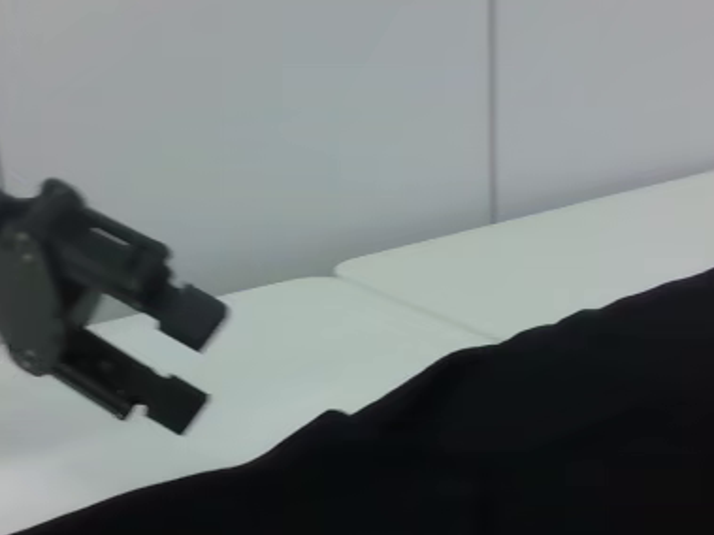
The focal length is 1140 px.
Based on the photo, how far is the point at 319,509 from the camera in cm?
48.3

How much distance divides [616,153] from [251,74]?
0.351 m

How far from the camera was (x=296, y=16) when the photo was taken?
841mm

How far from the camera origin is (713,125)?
1.054 metres

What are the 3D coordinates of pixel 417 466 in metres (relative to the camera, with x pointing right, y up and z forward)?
(0.028, -0.091, 0.519)

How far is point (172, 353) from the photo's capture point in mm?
704

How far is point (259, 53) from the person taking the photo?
32.85 inches

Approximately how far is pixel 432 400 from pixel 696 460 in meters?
0.136

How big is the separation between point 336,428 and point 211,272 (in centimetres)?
32.0

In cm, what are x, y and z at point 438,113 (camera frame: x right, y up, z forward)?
(6.4, 12.2, 91.7)

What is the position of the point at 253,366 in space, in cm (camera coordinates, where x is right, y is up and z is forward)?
(-6.1, -5.9, 67.0)

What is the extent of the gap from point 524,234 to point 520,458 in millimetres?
409

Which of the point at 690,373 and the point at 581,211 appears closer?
the point at 690,373

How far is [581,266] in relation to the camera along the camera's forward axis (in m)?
0.818

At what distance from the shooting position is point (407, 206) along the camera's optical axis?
92.5cm

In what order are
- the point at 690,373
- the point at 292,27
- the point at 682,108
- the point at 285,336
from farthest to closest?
the point at 682,108, the point at 292,27, the point at 285,336, the point at 690,373

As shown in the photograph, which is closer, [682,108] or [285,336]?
[285,336]

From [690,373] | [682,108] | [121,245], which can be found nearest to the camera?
[121,245]

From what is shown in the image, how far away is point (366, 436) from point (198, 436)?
0.291 feet

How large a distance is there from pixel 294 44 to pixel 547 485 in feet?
1.490

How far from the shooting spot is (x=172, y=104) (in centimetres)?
81.4

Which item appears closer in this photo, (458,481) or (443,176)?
(458,481)

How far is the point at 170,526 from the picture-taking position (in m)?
0.473
